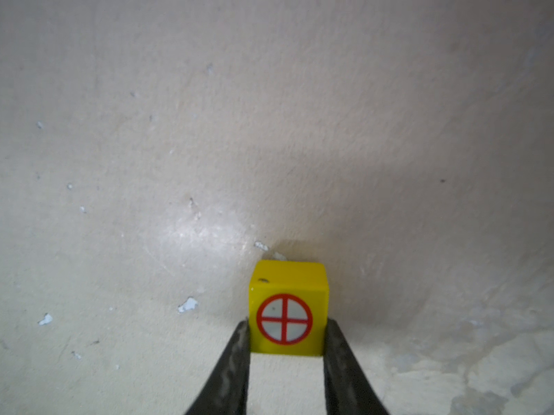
A straight line from the table at [174, 144] to the spot at pixel [210, 102] would be 0.022 m long.
The camera sees the table at [174, 144] at a depth of 0.098 m.
Measured from the camera, the spot at pixel [32, 178] is 0.110 m away.
The straight-line distance between the spot at pixel [268, 119] and the spot at pixel [118, 374] is 0.150 m.
The distance from the camera to the spot at pixel [268, 119] is 0.091 m.
In this image, the depth of the spot at pixel [210, 102] is roughly 0.092 m.
